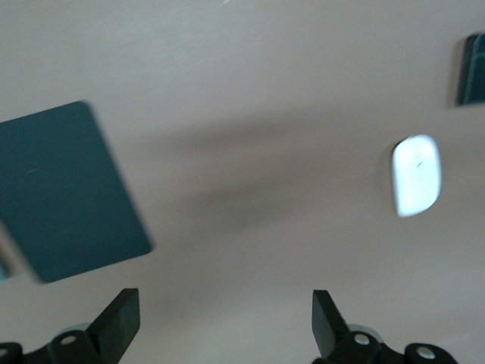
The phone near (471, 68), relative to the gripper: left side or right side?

right

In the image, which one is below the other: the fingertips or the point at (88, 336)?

the point at (88, 336)

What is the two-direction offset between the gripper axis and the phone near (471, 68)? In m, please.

right: 0.290 m; up: 0.188 m

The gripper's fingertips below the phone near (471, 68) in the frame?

yes

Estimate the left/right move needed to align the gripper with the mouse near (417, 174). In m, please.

right: 0.245 m

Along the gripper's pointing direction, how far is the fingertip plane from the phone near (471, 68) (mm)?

213 mm

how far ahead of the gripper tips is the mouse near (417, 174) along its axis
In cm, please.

24.0 cm

